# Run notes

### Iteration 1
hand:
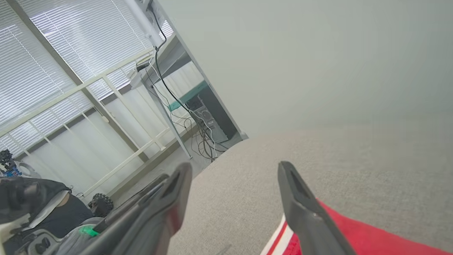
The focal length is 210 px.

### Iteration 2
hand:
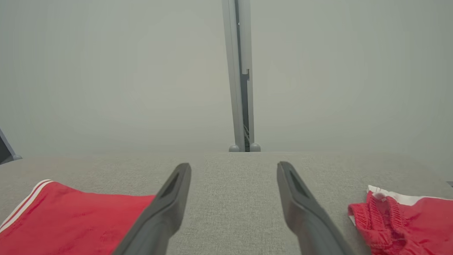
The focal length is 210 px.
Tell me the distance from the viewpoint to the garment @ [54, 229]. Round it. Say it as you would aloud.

twenty-six centimetres

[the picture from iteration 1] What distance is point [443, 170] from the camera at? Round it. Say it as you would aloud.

eighteen centimetres

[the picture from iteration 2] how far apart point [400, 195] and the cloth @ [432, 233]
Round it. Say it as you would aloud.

seven centimetres

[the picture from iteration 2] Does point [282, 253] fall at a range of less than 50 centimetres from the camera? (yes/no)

yes

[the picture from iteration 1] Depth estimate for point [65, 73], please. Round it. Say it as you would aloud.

two hundred nine centimetres

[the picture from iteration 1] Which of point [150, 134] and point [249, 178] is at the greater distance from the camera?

point [150, 134]

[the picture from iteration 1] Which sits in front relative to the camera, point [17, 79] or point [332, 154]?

point [332, 154]

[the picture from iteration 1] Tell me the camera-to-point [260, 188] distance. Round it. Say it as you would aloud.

thirty-three centimetres

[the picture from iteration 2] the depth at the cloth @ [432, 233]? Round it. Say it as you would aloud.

twenty-one centimetres

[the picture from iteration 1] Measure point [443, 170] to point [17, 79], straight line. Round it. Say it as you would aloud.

two hundred seventy-one centimetres

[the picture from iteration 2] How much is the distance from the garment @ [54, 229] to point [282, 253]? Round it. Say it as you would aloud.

twenty-eight centimetres

